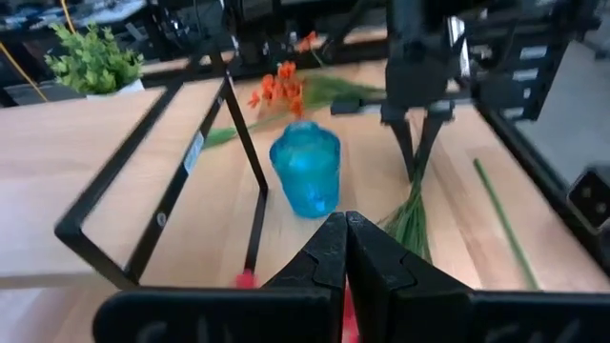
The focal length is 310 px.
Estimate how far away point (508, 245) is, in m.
0.282
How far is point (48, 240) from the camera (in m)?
0.160
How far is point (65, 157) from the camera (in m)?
0.221
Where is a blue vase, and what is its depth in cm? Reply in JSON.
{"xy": [306, 151], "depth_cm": 29.2}
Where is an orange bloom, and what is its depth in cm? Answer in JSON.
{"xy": [254, 100], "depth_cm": 51.8}
